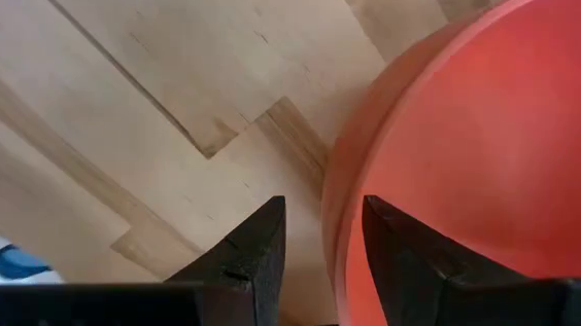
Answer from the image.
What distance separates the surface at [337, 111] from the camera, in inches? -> 6.3 inches.
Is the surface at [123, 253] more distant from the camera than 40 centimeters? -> No.
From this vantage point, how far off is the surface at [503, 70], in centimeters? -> 14.2 centimeters.
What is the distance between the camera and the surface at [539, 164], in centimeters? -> 16.6 centimeters.
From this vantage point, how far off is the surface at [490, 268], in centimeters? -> 6.3 centimeters.
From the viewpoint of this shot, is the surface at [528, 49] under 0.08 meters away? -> No.
